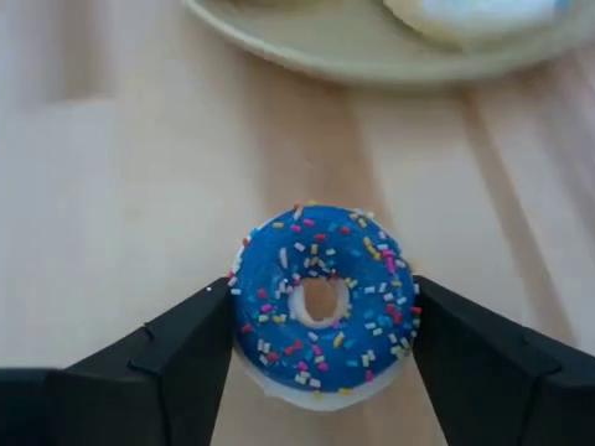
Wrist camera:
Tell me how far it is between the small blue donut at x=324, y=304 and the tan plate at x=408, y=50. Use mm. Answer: 94 millimetres
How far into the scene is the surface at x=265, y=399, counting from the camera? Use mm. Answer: 112 millimetres
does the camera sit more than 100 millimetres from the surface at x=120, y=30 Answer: Yes
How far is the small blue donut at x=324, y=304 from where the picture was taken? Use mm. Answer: 115 millimetres
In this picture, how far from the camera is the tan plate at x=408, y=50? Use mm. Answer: 143 millimetres
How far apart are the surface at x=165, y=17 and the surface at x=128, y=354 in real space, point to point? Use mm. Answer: 142 millimetres
